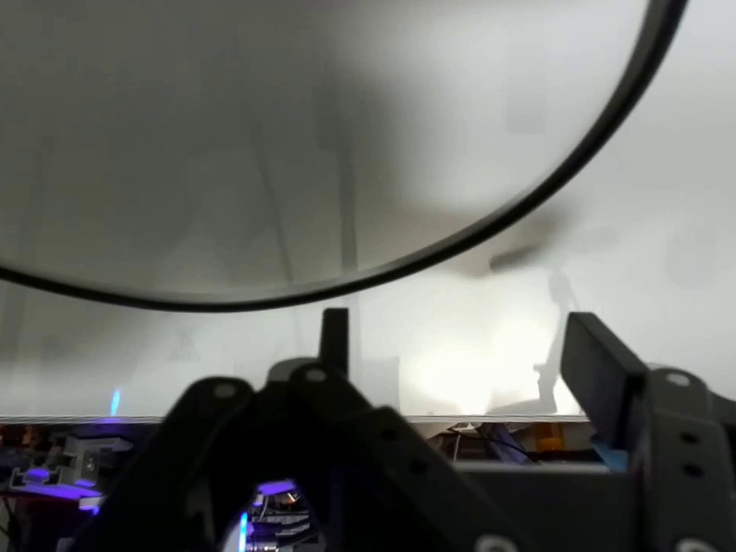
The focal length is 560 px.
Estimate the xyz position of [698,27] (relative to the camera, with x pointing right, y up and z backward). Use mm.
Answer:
(68, 51, -117)

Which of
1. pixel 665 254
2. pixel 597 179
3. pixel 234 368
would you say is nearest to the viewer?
pixel 597 179

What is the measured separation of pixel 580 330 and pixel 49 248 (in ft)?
0.529

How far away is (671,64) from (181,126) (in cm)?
11.1

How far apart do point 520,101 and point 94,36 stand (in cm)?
9.2

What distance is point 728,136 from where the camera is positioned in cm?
15.0

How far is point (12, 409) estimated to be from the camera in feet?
1.047

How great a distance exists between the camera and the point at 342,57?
0.386 feet

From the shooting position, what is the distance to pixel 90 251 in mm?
178

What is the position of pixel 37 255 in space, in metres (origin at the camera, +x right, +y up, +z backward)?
(-0.105, 0.006, -0.177)

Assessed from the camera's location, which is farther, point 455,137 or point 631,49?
point 455,137

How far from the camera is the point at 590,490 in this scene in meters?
0.091

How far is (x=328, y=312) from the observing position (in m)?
0.156

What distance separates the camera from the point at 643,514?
81 mm

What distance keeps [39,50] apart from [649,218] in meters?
0.174

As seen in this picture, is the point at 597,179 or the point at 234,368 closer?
the point at 597,179

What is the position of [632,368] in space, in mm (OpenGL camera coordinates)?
(61, -22, -131)

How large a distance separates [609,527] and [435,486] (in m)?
0.027

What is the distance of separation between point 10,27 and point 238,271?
0.102 m

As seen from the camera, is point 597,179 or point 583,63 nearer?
point 583,63

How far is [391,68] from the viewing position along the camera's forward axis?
121mm

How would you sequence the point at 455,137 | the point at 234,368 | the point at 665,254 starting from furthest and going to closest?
the point at 234,368, the point at 665,254, the point at 455,137

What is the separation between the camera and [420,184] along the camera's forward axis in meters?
0.158
